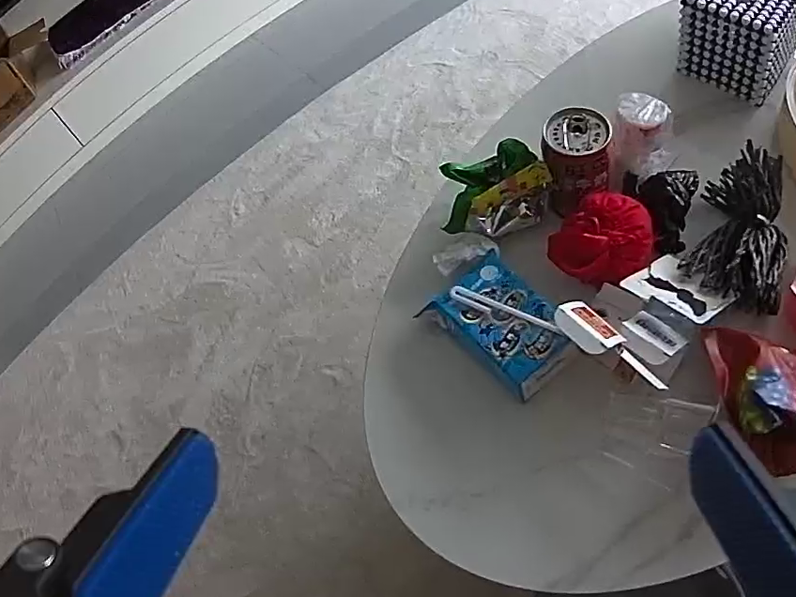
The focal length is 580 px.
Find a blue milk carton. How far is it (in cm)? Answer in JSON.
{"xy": [493, 329], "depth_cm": 44.4}
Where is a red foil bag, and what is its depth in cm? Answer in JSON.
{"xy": [795, 403], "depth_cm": 32.5}
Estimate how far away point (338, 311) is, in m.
1.000
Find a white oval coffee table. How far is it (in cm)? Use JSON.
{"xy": [522, 506], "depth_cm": 40.4}
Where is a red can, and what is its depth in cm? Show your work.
Position in the image: (575, 150)
Endpoints: (545, 164), (610, 158)
Size in pixels = √((610 - 545)² + (164 - 158)²) = 65 px
Physical size ≈ 5.5 cm
Distance = focal length × physical size / size in pixels = 580 × 5.5 / 65 = 49.1 cm
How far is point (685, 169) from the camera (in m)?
0.533
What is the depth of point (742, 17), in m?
0.487
